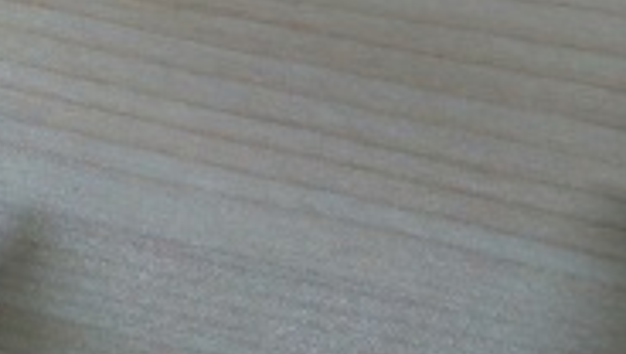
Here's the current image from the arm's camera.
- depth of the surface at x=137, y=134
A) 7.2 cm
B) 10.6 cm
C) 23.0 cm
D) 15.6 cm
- B
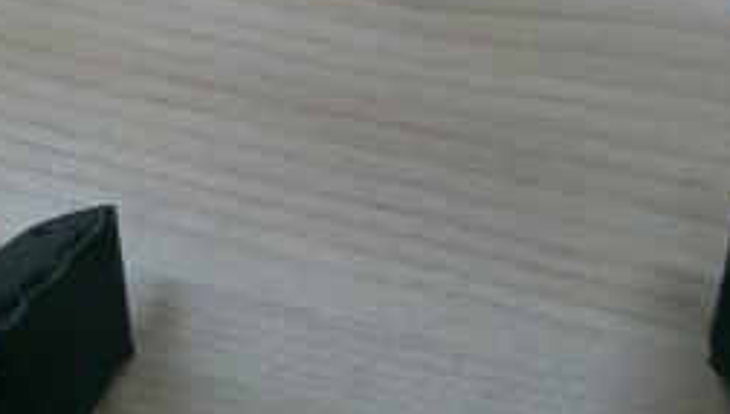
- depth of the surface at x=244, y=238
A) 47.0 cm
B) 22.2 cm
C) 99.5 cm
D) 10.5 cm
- D
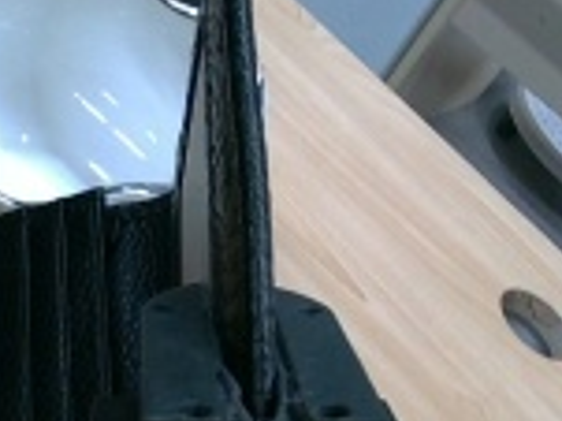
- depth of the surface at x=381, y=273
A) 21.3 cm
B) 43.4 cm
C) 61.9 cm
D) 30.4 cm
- B
